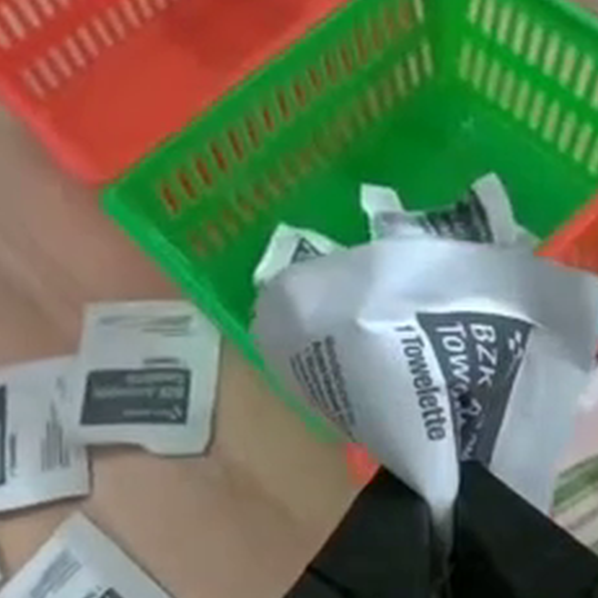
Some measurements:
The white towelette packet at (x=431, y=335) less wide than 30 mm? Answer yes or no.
No.
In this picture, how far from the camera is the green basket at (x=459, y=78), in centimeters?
31.7 cm.
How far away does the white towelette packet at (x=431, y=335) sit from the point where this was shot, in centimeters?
10.8 cm, roughly.
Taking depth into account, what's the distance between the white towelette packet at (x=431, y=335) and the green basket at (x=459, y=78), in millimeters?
I'd say 234 mm.
